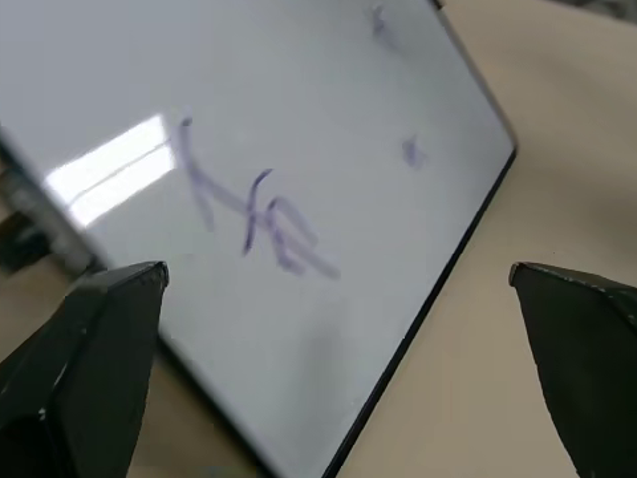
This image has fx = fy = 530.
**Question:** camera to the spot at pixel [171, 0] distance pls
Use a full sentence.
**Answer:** The spot at pixel [171, 0] lies at roughly 19.6 cm from the camera.

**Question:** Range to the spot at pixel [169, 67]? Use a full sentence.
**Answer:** Looking through the camera, the spot at pixel [169, 67] is about 18.7 cm away.

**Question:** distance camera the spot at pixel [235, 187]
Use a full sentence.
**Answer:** The picture puts the spot at pixel [235, 187] at a depth of 19.4 cm.

